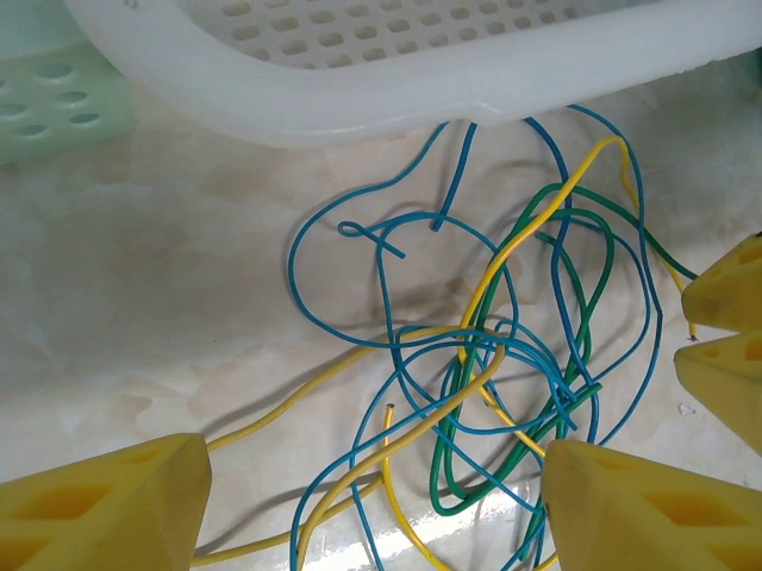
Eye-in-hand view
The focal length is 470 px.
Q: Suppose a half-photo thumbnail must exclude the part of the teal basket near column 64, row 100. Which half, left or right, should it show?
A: right
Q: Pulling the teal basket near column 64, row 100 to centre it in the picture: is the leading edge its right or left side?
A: right
